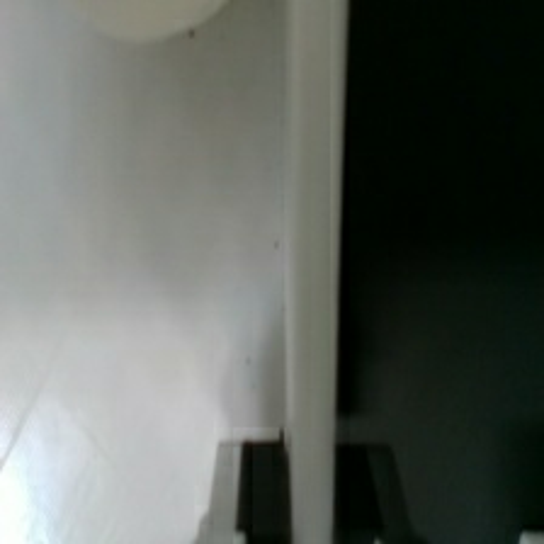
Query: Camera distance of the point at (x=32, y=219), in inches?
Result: Approximately 3.9 in
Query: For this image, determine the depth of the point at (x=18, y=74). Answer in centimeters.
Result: Approximately 9.2 cm
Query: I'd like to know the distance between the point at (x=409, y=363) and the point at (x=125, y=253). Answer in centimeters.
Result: Approximately 7.3 cm
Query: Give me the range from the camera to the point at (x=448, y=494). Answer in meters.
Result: Approximately 0.098 m
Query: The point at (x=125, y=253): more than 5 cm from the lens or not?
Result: Yes
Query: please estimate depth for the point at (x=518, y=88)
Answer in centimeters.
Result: Approximately 7.8 cm
